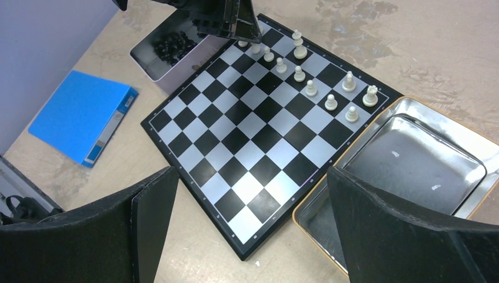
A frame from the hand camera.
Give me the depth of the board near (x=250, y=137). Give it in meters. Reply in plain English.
0.355 meters, roughly.

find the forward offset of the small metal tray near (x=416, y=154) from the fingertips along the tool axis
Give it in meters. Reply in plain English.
0.096 meters in the pointing direction.

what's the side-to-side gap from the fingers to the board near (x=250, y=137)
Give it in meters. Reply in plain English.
My estimate is 0.004 meters left.

